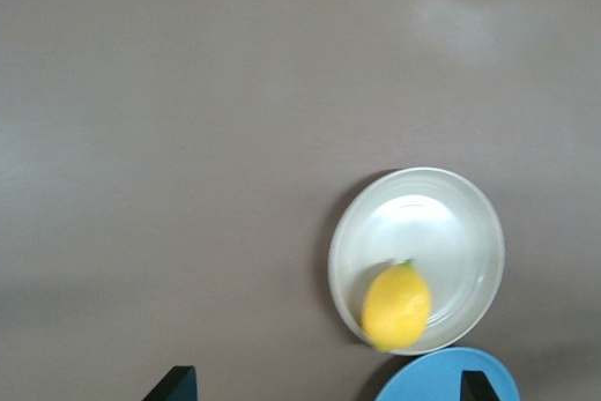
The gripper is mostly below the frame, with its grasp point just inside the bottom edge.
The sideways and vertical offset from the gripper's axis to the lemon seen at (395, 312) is 4.7 cm right and 4.9 cm down.
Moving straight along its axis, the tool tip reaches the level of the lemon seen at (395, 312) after 26.6 cm.
